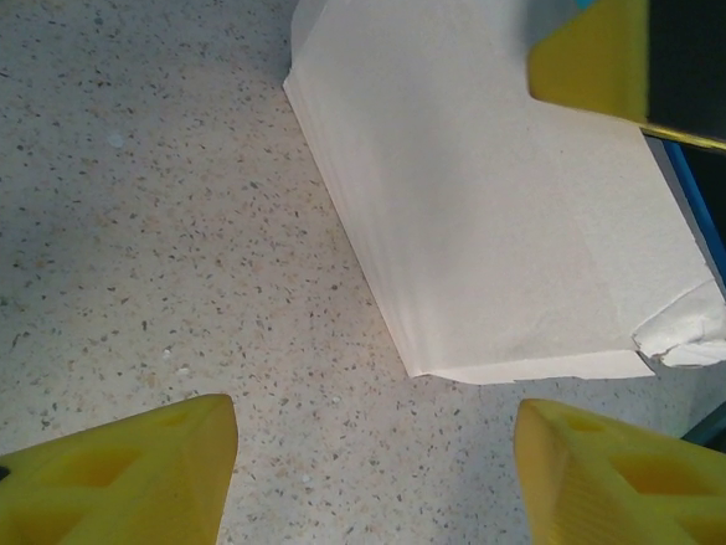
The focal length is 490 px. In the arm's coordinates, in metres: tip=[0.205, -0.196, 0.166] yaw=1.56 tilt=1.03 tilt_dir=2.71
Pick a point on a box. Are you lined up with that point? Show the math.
Box: pixel (493, 185)
Where the gripper would land, going straight down: (177, 445)
Error right in the picture: about 0.069 m
Error up in the picture: about 0.091 m
Picture right, in the arm's axes = (cos(yaw), sin(yaw)) = (cos(1.56), sin(1.56)) = (0.011, 1.000)
Picture up, in the arm's axes = (-sin(yaw), cos(yaw)) = (-1.000, 0.011)
Move = error right * picture right + error up * picture up = 0.069 * (0.011, 1.000) + 0.091 * (-1.000, 0.011) = (-0.090, 0.070) m
Target = tip + move = (0.205, -0.196) + (-0.090, 0.070) = (0.115, -0.126) m
Length of the move = sqrt((-0.090)^2 + 0.070^2) = 0.114 m
Lined up (within 0.02 m)? 0.114 >= 0.02, so no
